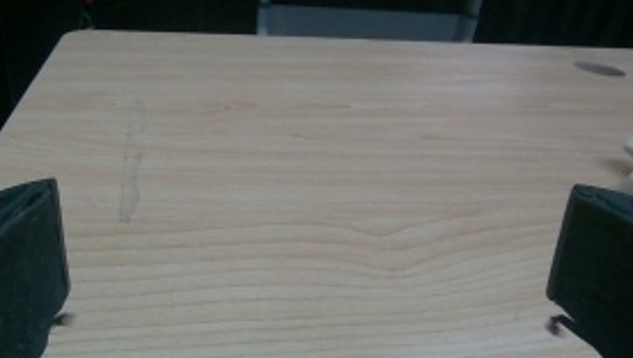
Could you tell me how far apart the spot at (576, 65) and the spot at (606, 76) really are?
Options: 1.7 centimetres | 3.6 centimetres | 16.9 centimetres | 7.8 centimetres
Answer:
3.6 centimetres
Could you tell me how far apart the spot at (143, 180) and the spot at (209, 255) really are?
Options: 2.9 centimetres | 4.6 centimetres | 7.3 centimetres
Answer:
7.3 centimetres
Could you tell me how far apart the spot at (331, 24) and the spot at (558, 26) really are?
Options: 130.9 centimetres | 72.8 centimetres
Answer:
72.8 centimetres
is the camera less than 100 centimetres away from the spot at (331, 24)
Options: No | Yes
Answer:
No
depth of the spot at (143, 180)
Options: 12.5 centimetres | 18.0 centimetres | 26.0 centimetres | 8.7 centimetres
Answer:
26.0 centimetres
